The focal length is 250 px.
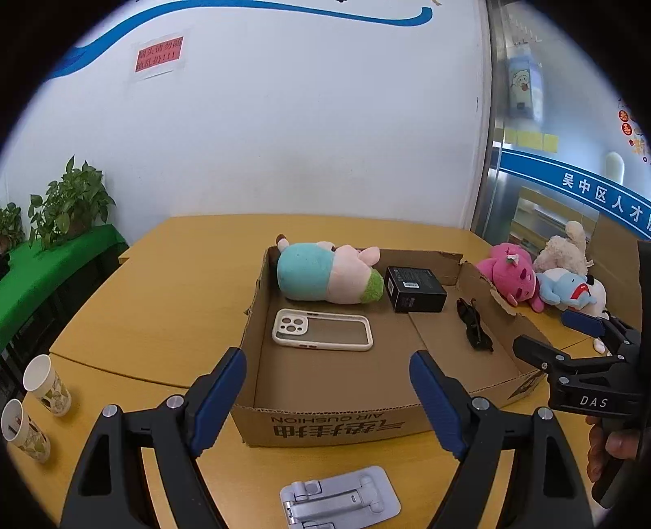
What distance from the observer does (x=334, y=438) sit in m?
0.212

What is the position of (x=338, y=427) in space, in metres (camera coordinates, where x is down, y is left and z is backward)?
(0.129, -0.010, -0.195)

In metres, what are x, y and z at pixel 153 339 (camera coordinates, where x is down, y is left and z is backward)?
(0.092, 0.278, -0.323)

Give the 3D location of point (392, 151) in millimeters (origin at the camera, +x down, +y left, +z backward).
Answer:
(-496, -251, -842)

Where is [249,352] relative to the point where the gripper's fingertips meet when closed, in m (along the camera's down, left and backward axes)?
(0.043, 0.086, -0.131)

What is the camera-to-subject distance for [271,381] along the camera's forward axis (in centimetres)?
29.0

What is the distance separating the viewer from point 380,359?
1.111 feet

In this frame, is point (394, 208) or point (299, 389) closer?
point (299, 389)

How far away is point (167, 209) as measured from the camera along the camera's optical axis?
33.60 inches

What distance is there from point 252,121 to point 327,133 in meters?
0.280

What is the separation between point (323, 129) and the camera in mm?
781

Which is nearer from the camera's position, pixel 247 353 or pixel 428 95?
pixel 247 353

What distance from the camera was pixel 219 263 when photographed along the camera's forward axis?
555 millimetres

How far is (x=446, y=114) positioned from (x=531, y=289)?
2.504 feet

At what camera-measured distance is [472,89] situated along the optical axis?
0.693m

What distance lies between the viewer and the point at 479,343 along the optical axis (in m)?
0.353

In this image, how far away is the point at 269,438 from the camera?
201 millimetres

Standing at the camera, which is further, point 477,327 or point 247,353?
point 477,327

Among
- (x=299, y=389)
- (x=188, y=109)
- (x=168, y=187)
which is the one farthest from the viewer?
(x=168, y=187)

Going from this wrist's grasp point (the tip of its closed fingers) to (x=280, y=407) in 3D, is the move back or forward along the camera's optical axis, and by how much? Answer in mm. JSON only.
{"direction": "forward", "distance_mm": 128}

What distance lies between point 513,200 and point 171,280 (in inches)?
48.10

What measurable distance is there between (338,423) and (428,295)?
0.300 metres

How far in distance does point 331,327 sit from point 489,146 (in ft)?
3.503

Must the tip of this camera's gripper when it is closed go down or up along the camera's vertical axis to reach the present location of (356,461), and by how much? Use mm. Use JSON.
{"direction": "down", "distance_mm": 153}

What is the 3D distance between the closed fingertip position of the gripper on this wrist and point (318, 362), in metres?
0.209

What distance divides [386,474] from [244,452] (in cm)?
15.0

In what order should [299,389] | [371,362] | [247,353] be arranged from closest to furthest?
[247,353], [299,389], [371,362]
